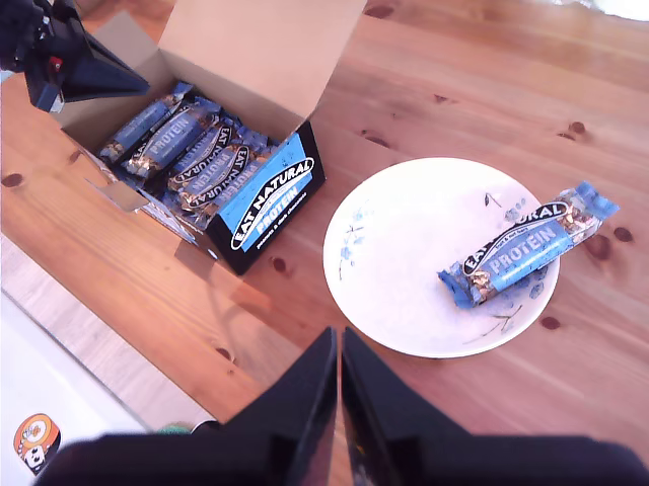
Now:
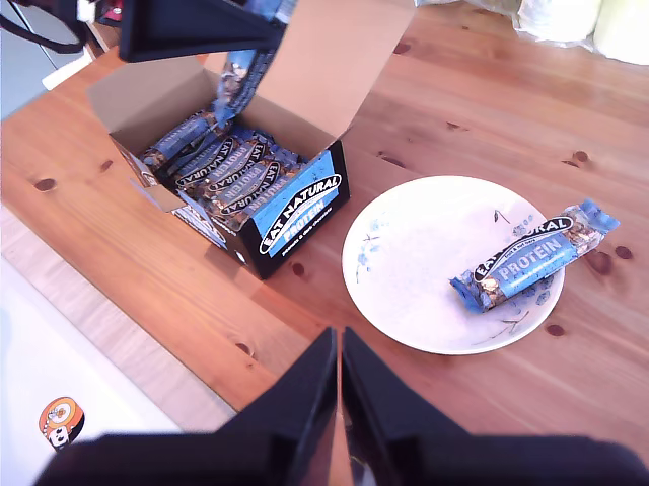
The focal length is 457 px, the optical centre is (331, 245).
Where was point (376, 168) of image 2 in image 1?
[358, 149]
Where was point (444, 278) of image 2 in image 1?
[432, 271]
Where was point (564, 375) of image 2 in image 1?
[559, 371]
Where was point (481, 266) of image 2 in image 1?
[470, 258]
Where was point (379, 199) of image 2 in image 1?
[363, 186]
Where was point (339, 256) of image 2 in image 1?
[319, 248]
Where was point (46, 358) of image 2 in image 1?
[19, 371]
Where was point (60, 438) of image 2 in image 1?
[36, 459]
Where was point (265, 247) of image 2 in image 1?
[237, 242]
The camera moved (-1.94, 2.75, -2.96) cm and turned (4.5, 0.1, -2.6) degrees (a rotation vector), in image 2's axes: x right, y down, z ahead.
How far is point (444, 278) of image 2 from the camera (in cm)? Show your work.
Match in image 1: (432, 271)
Lens distortion: small
Without the rotation = (432, 271) rotated by (-4.5, -0.1, 2.6) degrees = (430, 312)
Disparity in y = 312 − 278 = 34 px
Pixels from centre = 312 − 245 = 67 px
Depth = (focal length × move down − pixels from centre × move ahead) / disparity = (457 × 2.75 − 67 × (-2.96)) / 34 = (1256.75 − (-198.32)) / 34 = 1455.07 / 34 = 42.8 cm
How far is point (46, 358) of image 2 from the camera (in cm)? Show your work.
Match in image 1: (19, 371)
Lens distortion: small
Without the rotation = (19, 371) rotated by (-4.5, -0.1, 2.6) degrees = (4, 396)
Disparity in x = 4 − 46 = -42 px
Pixels from centre = 4 − 331 = -327 px
Depth = (focal length × move right − pixels from centre × move ahead) / disparity = (457 × (-1.94) − (-327) × (-2.96)) / (-42) = (-886.58 − 967.92) / (-42) = -1854.5 / (-42) = 44.2 cm
